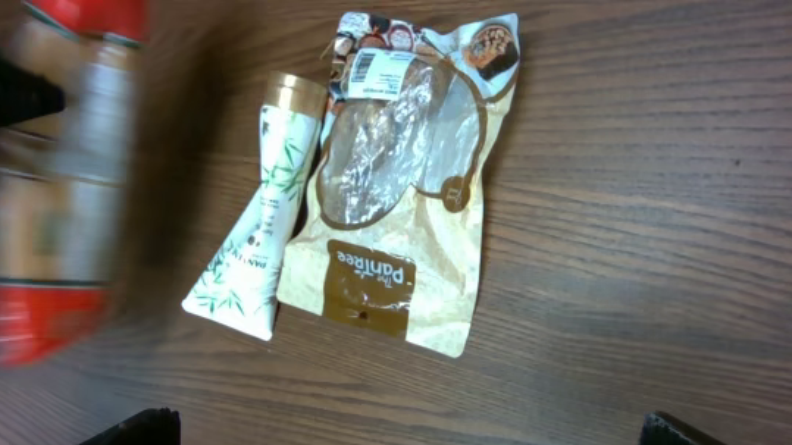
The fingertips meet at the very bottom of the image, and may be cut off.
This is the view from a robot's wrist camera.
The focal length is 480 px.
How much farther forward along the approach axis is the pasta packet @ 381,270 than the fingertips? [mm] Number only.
236
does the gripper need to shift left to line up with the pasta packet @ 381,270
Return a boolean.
true
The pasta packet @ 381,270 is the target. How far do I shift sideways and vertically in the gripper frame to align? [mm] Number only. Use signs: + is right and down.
[-18, 76]
